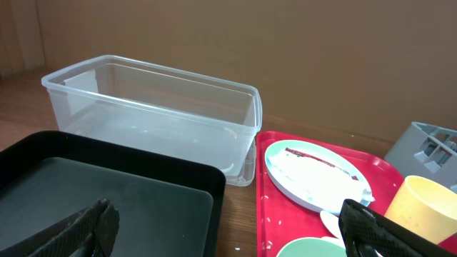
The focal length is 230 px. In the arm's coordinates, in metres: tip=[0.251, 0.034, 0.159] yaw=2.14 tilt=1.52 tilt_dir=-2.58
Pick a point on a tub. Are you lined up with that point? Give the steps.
Tub: pixel (151, 115)
Where the gripper would land if it went straight down: below the picture
Gap right in the picture ≈ -0.091 m
Gap up in the picture ≈ 0.216 m
Picture right, in the arm's axes = (cos(yaw), sin(yaw)) = (cos(2.14), sin(2.14)) = (-0.539, 0.842)
Picture up, in the arm's axes = (-sin(yaw), cos(yaw)) = (-0.842, -0.539)
Move = gap right × picture right + gap up × picture up = -0.091 × (-0.539, 0.842) + 0.216 × (-0.842, -0.539) = (-0.133, -0.193) m
Goal = tip + move = (0.251, 0.034) + (-0.133, -0.193) = (0.118, -0.159) m
Length of the move = √((-0.133)² + (-0.193)²) = 0.234 m
Lined up (within 0.02 m)? 0.234 ≥ 0.02, so no
